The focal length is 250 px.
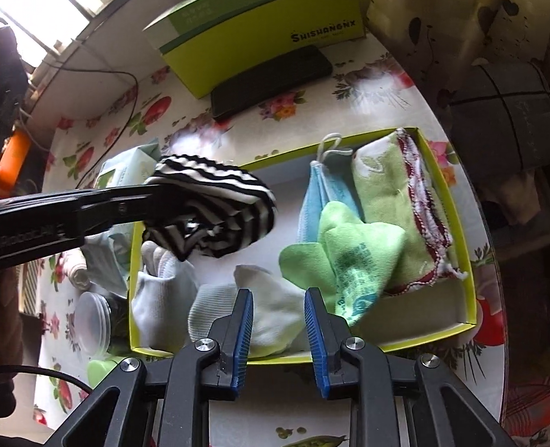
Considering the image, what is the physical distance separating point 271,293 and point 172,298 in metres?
0.08

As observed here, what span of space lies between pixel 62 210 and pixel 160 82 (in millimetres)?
496

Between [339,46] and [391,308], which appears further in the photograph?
[339,46]

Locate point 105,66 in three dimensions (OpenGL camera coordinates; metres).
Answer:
(-0.378, 0.354, -0.381)

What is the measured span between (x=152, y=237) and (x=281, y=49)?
0.997 ft

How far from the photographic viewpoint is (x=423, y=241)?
5.12 inches

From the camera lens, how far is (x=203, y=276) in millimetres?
224

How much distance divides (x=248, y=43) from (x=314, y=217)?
0.26 m

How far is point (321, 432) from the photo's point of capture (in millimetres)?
143

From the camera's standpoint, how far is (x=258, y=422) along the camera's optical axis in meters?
0.16

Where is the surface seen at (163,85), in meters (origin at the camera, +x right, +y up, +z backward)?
(-0.227, 0.281, -0.418)

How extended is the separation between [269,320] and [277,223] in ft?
0.29

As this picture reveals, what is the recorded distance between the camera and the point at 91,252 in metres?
0.23

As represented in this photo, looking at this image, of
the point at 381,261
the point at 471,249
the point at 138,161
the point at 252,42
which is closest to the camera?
the point at 381,261

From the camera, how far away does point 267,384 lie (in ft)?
0.57

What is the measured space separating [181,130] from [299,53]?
19.8 centimetres

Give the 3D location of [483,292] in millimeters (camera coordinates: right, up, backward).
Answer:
(155, -50, -133)

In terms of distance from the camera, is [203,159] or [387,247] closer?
[387,247]

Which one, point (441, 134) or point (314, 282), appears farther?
point (441, 134)

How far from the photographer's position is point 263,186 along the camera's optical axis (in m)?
0.16

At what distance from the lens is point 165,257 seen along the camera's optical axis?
18.8 cm

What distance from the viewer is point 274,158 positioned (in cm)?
20.3

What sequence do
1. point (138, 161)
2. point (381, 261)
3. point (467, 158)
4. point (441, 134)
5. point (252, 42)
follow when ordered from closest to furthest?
1. point (381, 261)
2. point (441, 134)
3. point (138, 161)
4. point (252, 42)
5. point (467, 158)
